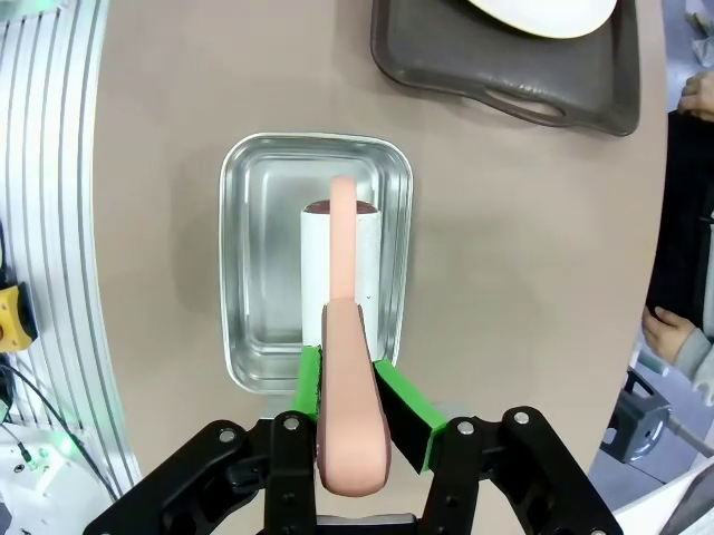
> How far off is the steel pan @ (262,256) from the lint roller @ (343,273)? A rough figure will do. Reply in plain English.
That's roughly 16 cm.
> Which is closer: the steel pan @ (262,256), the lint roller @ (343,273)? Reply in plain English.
Going with the lint roller.
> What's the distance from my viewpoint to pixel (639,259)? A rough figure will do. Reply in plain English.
Roughly 40 cm from the viewpoint.
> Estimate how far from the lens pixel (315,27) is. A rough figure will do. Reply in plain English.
Approximately 28 cm.
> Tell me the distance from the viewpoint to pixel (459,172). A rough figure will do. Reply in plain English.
The camera is 33 cm from pixel (459,172).
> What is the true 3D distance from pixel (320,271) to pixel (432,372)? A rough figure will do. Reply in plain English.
My estimate is 22 cm.
